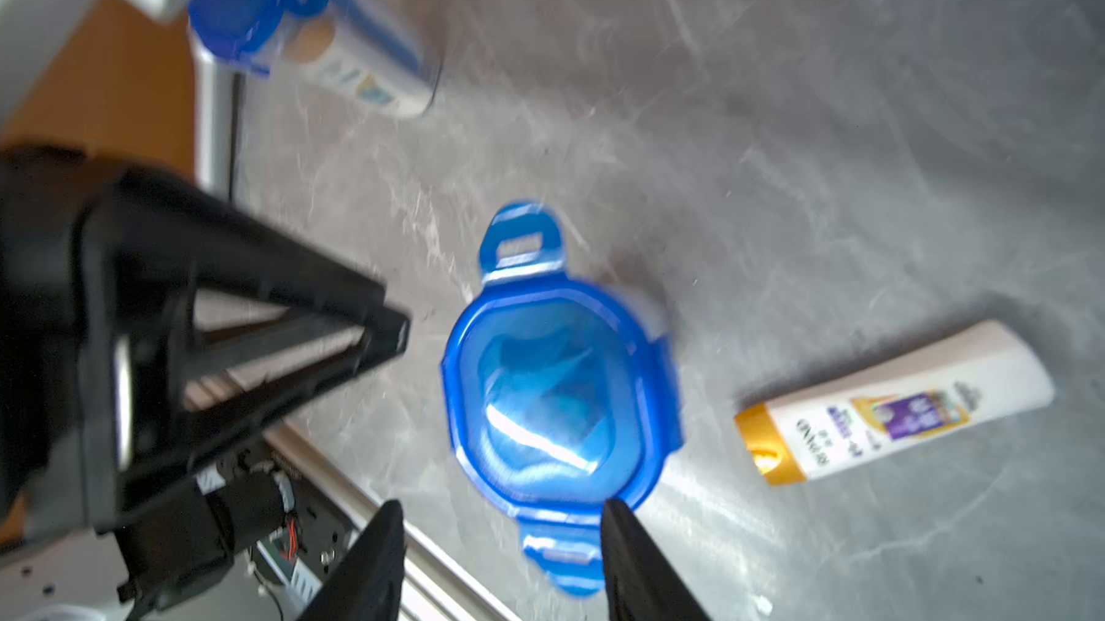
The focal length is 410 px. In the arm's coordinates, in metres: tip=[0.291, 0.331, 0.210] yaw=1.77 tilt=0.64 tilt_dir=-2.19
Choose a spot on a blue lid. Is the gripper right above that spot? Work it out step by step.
Blue lid: at (558, 378)
Where the gripper would land: (570, 447)
Offset right in the image ~ -0.005 m
Offset up in the image ~ 0.021 m
Image right, in the arm's axes = (cos(yaw), sin(yaw)) = (cos(1.77), sin(1.77)) = (-0.198, 0.980)
Image up, in the arm's axes = (-sin(yaw), cos(yaw)) = (-0.980, -0.198)
Move = offset right * image right + offset up * image up = -0.005 * (-0.198, 0.980) + 0.021 * (-0.980, -0.198) = (-0.020, -0.009) m
Goal = tip + move = (0.291, 0.331) + (-0.020, -0.009) = (0.271, 0.322) m
Distance to move = sqrt((-0.020)**2 + (-0.009)**2) = 0.022 m
Lined up (within 0.02 m)? 0.022 >= 0.02, so no
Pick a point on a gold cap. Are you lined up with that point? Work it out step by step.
Gold cap: at (775, 462)
Where the gripper would land: (570, 447)
Offset right in the image ~ 0.072 m
Offset up in the image ~ -0.037 m
Image right, in the arm's axes = (cos(yaw), sin(yaw)) = (cos(1.77), sin(1.77)) = (-0.198, 0.980)
Image up, in the arm's axes = (-sin(yaw), cos(yaw)) = (-0.980, -0.198)
Move = offset right * image right + offset up * image up = 0.072 * (-0.198, 0.980) + (-0.037) * (-0.980, -0.198) = (0.022, 0.078) m
Goal = tip + move = (0.291, 0.331) + (0.022, 0.078) = (0.313, 0.409) m
Distance to move = sqrt(0.022**2 + 0.078**2) = 0.081 m
Lined up (within 0.02 m)? 0.081 >= 0.02, so no
